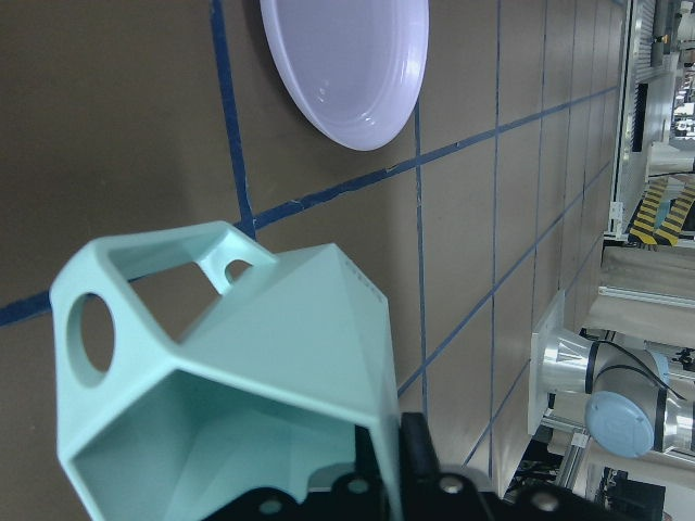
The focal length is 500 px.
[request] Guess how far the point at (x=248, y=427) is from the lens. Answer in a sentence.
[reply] The camera is 186 millimeters from the point at (x=248, y=427).
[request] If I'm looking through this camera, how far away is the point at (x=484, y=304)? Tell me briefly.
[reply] 753 millimeters, roughly.
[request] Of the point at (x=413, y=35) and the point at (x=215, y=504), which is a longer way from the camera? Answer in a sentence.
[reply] My answer is the point at (x=413, y=35).
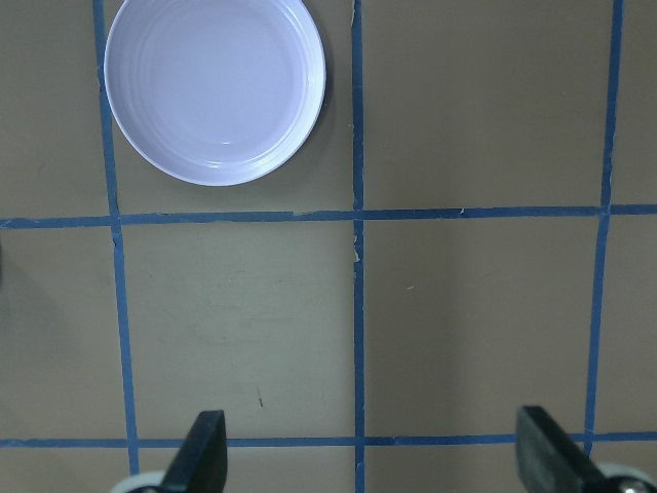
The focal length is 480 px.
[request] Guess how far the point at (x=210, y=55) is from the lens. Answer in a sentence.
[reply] The camera is 451 millimeters from the point at (x=210, y=55).
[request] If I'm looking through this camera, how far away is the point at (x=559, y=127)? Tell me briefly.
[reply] 459 millimeters, roughly.
